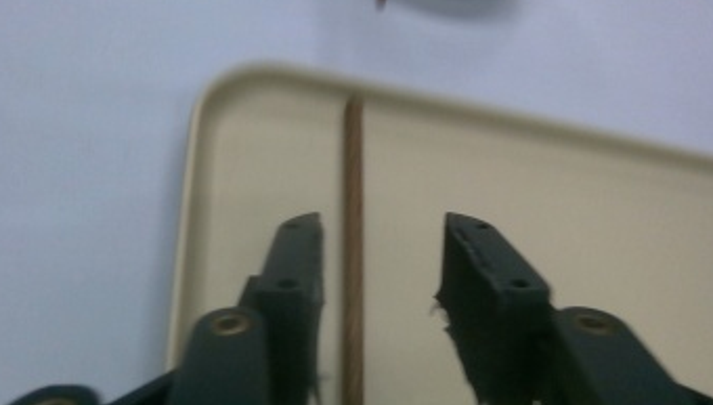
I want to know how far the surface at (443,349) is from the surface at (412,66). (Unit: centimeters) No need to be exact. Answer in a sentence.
As the crow flies, the surface at (443,349) to the surface at (412,66) is 14 centimeters.
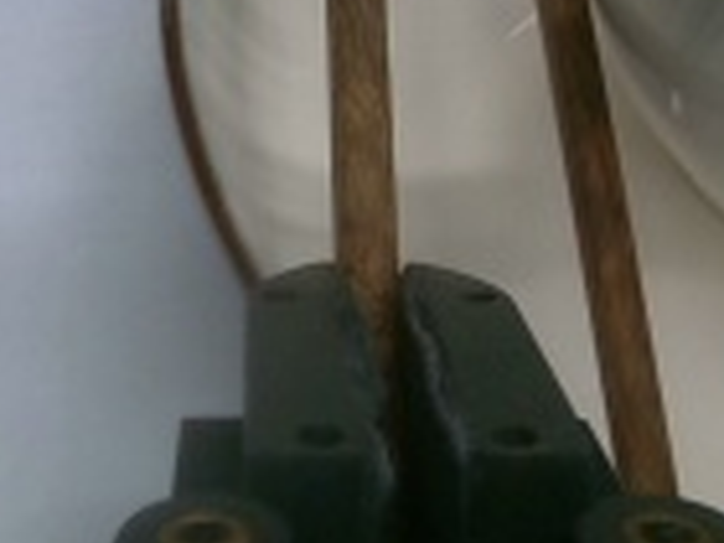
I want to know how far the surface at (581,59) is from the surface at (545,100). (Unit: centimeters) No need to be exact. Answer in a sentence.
As the crow flies, the surface at (581,59) to the surface at (545,100) is 3 centimeters.
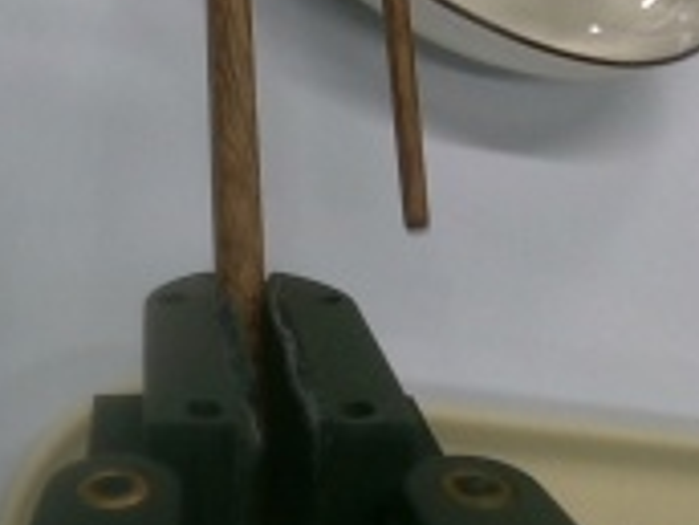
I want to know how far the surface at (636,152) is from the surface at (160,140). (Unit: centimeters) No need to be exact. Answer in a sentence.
As the crow flies, the surface at (636,152) to the surface at (160,140) is 15 centimeters.
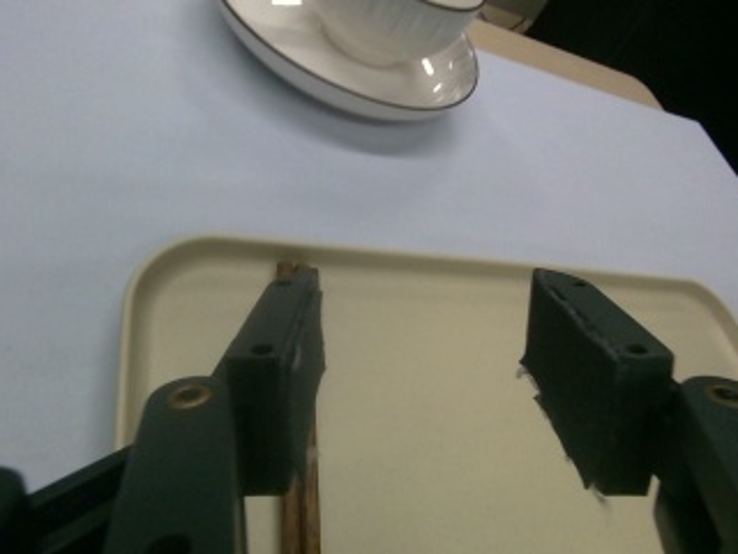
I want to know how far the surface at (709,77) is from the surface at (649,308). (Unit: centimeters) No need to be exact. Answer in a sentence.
As the crow flies, the surface at (709,77) to the surface at (649,308) is 96 centimeters.
